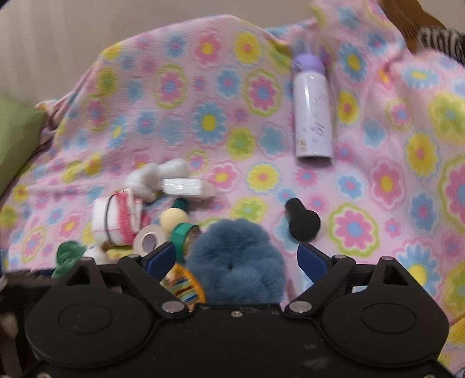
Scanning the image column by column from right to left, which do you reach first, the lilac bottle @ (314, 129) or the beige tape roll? the lilac bottle
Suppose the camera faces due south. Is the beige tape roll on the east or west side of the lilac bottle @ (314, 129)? east
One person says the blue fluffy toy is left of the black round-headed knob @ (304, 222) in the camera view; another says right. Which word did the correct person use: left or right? left
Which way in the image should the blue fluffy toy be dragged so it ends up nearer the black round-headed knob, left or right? right
